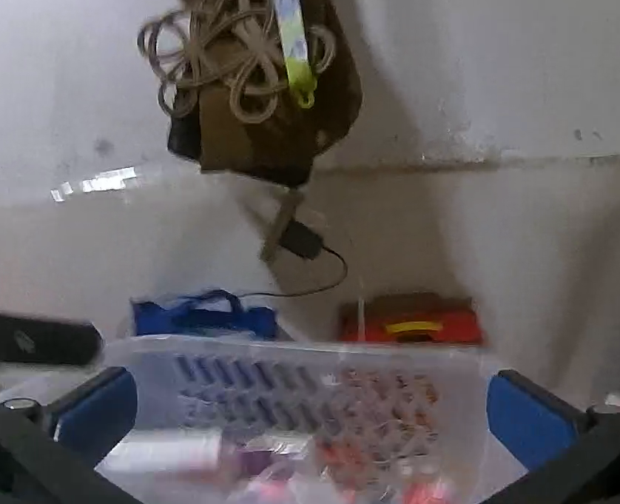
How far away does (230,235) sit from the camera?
38.47 inches

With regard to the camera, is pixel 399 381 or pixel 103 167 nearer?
pixel 399 381

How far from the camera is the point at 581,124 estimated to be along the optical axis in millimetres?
990

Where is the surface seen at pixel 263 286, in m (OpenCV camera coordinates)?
(-0.085, 0.063, 0.992)

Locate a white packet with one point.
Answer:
[172,449]

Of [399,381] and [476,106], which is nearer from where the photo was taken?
[399,381]

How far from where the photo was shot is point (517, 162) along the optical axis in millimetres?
990

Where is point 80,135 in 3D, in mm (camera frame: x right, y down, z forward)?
(-423, -212, 938)

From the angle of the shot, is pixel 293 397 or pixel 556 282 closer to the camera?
pixel 293 397

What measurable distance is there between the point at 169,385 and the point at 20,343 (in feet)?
0.836

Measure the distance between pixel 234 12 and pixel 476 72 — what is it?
491 mm

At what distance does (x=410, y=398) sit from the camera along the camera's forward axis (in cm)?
34.3

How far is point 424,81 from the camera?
3.174ft

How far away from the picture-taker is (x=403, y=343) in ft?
3.205

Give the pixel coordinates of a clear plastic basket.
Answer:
(291, 349)

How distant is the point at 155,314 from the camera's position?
0.919m

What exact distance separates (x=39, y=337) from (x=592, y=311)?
1109mm

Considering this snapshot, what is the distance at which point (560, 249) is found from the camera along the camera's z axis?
40.05 inches

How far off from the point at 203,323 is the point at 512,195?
0.616 m
